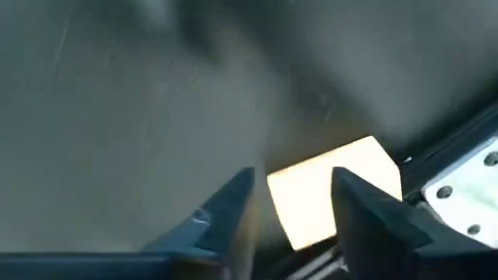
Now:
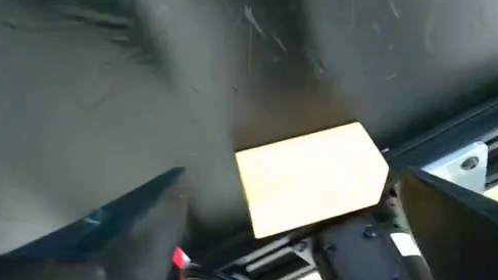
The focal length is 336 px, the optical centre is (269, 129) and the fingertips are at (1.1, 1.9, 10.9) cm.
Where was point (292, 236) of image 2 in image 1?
[334, 251]
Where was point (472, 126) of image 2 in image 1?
[488, 123]
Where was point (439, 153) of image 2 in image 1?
[459, 153]
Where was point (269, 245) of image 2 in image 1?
[316, 261]
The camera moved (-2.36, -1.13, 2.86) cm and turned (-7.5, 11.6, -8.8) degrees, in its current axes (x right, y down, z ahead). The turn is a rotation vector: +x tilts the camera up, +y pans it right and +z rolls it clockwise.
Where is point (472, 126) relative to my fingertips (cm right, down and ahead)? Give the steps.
Same point in image 1: (488, 123)
Lens distortion: small
Corrected for the turn = (488, 123) rotated by (7.5, -11.6, 8.8) degrees = (404, 107)
Parallax in x = 404 − 472 = -68 px
Pixels from centre = 404 − 269 = 135 px
Depth = (focal length × move right − pixels from centre × move ahead) / parallax = (336 × (-2.36) − 135 × 2.86) / (-68) = (-792.96 − 386.1) / (-68) = -1179.06 / (-68) = 17.3 cm
Right of the camera ≈ 10.6 cm
Down from the camera ≈ -0.2 cm
Offset = (right, down, depth) − fingertips = (10.6, -0.2, 17.3) − (1.1, 1.9, 10.9) = (9.5, -2.1, 6.4) cm
Is that point where the fingertips would close? no
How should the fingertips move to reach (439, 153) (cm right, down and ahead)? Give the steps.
Same point in image 1: (459, 153)
Lens distortion: small
Corrected for the turn = (459, 153) rotated by (7.5, -11.6, 8.8) degrees = (375, 130)
Parallax in x = 375 − 439 = -64 px
Pixels from centre = 375 − 269 = 106 px
Depth = (focal length × move right − pixels from centre × move ahead) / parallax = (336 × (-2.36) − 106 × 2.86) / (-64) = (-792.96 − 303.16) / (-64) = -1096.12 / (-64) = 17.1 cm
Right of the camera = (x − centre x) × depth / focal length = (439 − 269) × 17.1 / 336 = 8.7 cm
Down from the camera = (y − centre y) × depth / focal length = (153 − 129) × 17.1 / 336 = 1.2 cm
Offset = (right, down, depth) − fingertips = (8.7, 1.2, 17.1) − (1.1, 1.9, 10.9) = (7.6, -0.7, 6.2) cm
Is that point where the fingertips would close? no
